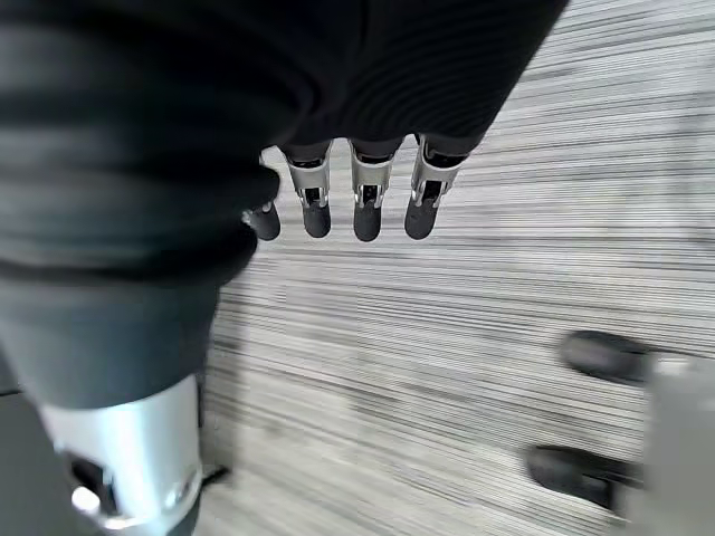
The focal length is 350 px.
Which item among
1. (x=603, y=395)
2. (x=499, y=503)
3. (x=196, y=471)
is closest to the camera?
(x=196, y=471)

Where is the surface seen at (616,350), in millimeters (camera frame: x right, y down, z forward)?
(408, 96, 518)

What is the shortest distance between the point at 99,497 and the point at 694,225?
2.227 ft

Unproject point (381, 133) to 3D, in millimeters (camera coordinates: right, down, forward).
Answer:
(10, -37, 87)

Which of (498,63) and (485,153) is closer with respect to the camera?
(498,63)

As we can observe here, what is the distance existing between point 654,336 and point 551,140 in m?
0.33

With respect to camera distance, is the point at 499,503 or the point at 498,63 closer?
the point at 498,63

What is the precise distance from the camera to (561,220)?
22.02 inches

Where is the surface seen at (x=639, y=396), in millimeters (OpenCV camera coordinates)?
(433, 161, 503)

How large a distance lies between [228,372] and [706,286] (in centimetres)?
101.0

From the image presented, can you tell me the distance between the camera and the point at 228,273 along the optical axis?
0.06 meters

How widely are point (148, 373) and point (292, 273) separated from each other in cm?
81.4

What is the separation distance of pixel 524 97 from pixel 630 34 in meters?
0.16

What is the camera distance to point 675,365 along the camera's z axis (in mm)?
481

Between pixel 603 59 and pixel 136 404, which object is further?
pixel 603 59

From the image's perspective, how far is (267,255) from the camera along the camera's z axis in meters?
0.92

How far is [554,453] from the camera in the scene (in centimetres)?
55.7

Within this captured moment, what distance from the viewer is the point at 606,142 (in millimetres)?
529

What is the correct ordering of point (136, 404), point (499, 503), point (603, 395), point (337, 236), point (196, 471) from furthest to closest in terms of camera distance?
point (337, 236)
point (499, 503)
point (603, 395)
point (196, 471)
point (136, 404)

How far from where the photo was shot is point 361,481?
761 mm

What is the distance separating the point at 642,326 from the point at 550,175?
26.3cm

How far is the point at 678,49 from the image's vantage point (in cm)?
48.0

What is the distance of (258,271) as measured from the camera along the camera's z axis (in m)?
0.93
